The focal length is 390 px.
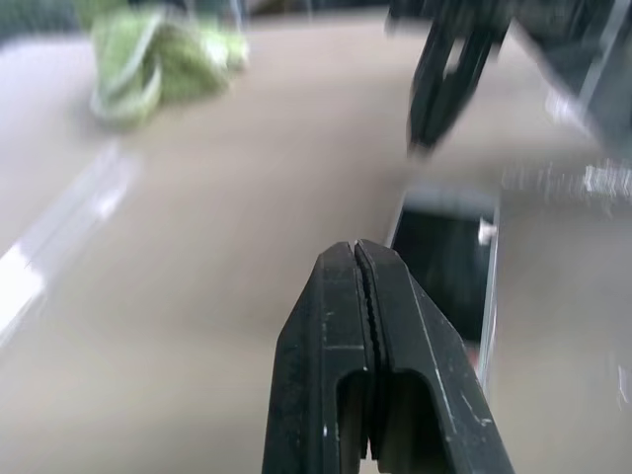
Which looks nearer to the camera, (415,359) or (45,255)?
(415,359)

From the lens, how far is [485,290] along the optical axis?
188mm

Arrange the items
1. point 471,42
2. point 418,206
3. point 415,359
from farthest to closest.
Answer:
point 418,206 → point 471,42 → point 415,359

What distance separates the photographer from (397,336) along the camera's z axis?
0.06 metres

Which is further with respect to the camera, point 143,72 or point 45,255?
point 143,72

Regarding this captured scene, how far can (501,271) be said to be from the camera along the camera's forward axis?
19.8 cm

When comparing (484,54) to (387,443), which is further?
(484,54)

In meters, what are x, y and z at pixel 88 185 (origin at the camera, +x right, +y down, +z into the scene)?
(-0.173, -0.040, 0.294)

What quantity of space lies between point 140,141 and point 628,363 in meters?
0.36

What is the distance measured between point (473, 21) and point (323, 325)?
0.599 feet

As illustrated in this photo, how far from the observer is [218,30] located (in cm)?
45.0

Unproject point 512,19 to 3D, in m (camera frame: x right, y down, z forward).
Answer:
(0.092, -0.103, 0.181)

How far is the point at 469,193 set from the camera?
243 millimetres

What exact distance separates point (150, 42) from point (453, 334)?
0.38 m

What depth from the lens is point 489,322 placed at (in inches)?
6.94

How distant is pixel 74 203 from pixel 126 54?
15.1 centimetres

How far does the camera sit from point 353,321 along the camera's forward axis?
65mm

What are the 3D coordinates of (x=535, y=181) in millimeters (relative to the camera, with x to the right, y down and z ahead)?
(141, -36, 247)

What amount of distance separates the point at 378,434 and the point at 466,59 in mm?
186

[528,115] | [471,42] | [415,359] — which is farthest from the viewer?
[528,115]

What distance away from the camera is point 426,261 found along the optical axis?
0.670 feet

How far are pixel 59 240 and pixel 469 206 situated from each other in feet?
0.85

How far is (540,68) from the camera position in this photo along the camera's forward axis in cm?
36.4
